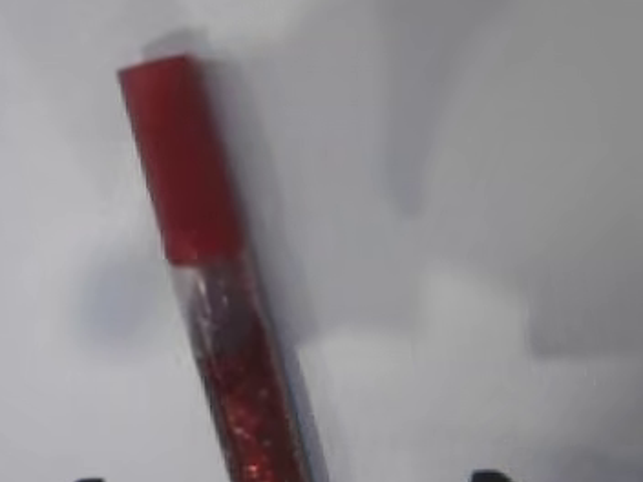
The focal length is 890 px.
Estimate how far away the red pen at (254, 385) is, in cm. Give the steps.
Physical size ≈ 1.4 cm
Edges: (208, 398), (284, 377)
Apparent size = √((284 − 208)² + (398 − 377)²) = 79 px
Depth = focal length × physical size / apparent size = 890 × 1.4 / 79 = 15.8 cm
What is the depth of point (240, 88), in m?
0.15
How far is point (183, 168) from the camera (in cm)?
14.5
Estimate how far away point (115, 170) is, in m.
0.16
